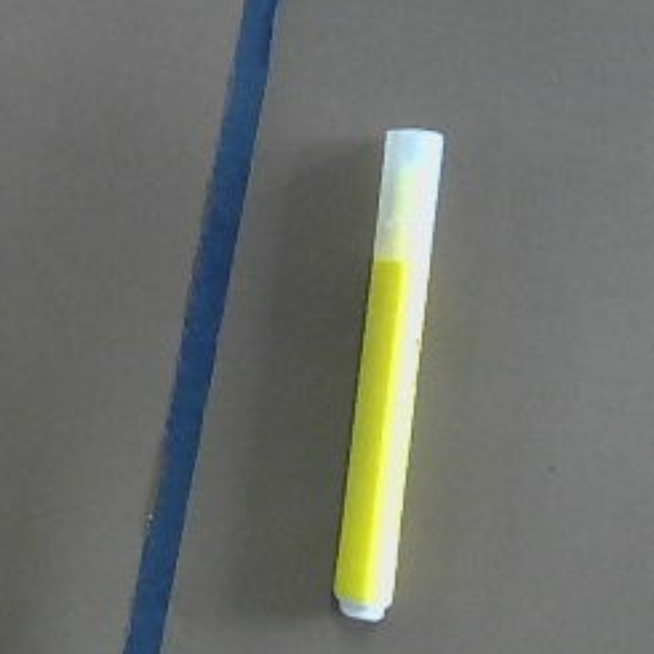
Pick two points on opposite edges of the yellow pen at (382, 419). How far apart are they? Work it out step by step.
Physical size ≈ 13.1 cm
Edges: (360, 617), (416, 132)
Apparent size = √((416 − 360)² + (617 − 132)²) = 488 px
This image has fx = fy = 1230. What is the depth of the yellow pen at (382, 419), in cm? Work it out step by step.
Distance from the camera = focal length × physical size / apparent size = 1230 × 13.1 / 488 = 33.0 cm
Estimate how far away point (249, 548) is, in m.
0.343
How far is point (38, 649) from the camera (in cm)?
34.4
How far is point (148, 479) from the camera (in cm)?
34.4
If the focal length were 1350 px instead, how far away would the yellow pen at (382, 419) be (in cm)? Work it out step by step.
Distance from the camera = focal length × physical size / apparent size = 1350 × 13.1 / 488 = 36.2 cm
